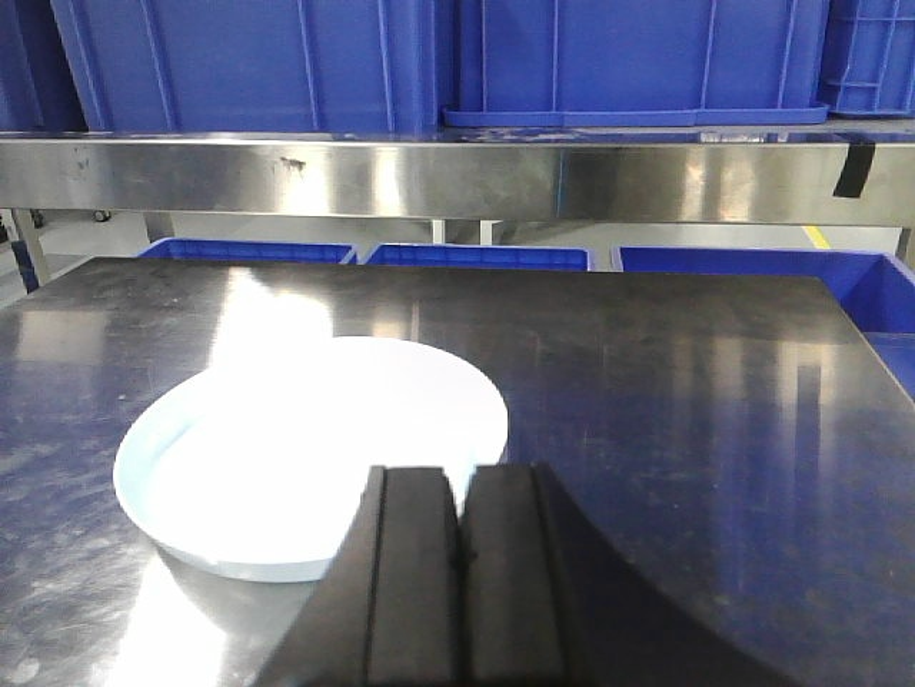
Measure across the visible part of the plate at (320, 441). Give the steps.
Actual span ~ 18.3 cm
Edge pixels: (151, 535), (464, 361)
Apparent span = sqrt((464 - 151)**2 + (535 - 361)**2) = 358 px
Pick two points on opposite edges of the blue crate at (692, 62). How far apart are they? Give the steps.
Actual span ~ 32.5 cm
Edge pixels: (461, 62), (819, 62)
Apparent span = 819 - 461 = 358 px
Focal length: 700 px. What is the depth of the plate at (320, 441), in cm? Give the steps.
Distance from the camera = focal length * actual span / apparent span = 700 * 18.3 / 358 = 35.8 cm
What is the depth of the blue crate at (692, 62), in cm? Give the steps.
Distance from the camera = focal length * actual span / apparent span = 700 * 32.5 / 358 = 63.5 cm
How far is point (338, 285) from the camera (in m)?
0.567
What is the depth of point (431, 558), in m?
0.086
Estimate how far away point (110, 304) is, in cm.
55.3
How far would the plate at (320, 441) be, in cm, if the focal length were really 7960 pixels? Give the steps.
Distance from the camera = focal length * actual span / apparent span = 7960 * 18.3 / 358 = 406.9 cm
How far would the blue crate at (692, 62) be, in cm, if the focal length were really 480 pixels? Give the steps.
Distance from the camera = focal length * actual span / apparent span = 480 * 32.5 / 358 = 43.6 cm
